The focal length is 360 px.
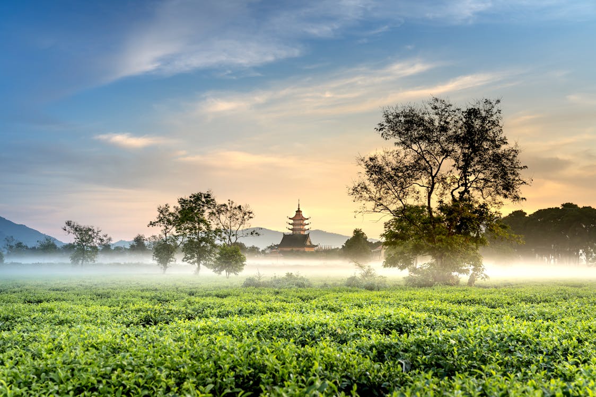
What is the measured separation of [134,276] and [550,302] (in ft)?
165

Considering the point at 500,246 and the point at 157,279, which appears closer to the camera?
the point at 157,279

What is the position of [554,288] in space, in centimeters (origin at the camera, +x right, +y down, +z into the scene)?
(1418, 500, 1992)

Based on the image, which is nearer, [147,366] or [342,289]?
[147,366]

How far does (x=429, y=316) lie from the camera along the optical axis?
30.9ft

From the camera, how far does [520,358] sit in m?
5.73

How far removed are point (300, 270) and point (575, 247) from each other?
58032 millimetres

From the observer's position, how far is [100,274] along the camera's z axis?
56594 millimetres

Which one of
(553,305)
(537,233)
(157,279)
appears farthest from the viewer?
(537,233)

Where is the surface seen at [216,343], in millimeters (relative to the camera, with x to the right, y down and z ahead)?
(-1384, 2450, 6086)

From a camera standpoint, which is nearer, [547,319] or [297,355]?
[297,355]

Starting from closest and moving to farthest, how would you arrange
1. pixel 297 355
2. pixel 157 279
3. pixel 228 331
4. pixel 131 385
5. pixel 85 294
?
pixel 131 385, pixel 297 355, pixel 228 331, pixel 85 294, pixel 157 279

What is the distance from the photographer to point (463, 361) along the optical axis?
17.9 feet

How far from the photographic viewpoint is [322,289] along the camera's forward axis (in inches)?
840

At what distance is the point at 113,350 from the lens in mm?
5984

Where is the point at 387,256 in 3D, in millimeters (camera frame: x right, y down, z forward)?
(7856, 5152, 31672)

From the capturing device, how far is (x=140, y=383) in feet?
15.1

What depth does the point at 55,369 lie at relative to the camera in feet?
16.7

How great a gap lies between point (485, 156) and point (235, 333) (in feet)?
89.3

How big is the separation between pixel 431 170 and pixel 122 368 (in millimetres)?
28001

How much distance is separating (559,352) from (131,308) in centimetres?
1251

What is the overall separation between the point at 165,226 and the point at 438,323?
197 feet

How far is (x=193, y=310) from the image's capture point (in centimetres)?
1292
